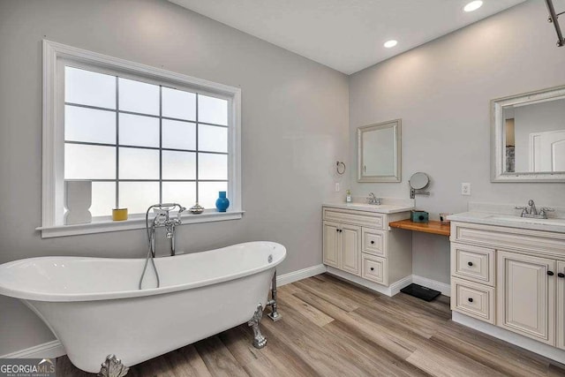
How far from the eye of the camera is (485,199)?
2.29m

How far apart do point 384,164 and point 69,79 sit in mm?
3133

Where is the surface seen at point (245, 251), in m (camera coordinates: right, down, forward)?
(-0.33, 0.56, 2.26)

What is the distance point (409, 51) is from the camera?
2.83 metres

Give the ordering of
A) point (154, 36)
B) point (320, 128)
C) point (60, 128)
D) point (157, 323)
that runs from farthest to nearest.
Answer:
1. point (320, 128)
2. point (154, 36)
3. point (60, 128)
4. point (157, 323)

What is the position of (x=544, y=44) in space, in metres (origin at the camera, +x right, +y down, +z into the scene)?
(2.08, -1.14, 1.99)

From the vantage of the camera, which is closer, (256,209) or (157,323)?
(157,323)

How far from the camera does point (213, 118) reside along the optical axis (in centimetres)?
254

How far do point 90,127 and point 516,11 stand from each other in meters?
3.61

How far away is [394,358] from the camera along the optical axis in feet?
5.47

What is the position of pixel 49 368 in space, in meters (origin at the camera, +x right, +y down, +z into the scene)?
(-1.37, 1.06, 1.48)

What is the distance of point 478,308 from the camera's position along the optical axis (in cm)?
191

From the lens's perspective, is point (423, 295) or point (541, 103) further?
point (423, 295)

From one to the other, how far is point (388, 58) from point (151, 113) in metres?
2.71

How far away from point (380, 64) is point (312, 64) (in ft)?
2.79

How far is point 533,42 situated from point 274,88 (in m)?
2.25

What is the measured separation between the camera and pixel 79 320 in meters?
1.24

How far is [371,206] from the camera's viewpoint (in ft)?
9.53

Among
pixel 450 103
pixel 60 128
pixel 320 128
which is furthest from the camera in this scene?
pixel 320 128

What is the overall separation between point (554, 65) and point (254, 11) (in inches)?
96.7

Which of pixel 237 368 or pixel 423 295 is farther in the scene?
pixel 423 295

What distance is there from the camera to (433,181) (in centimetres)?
266

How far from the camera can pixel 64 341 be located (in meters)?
1.29
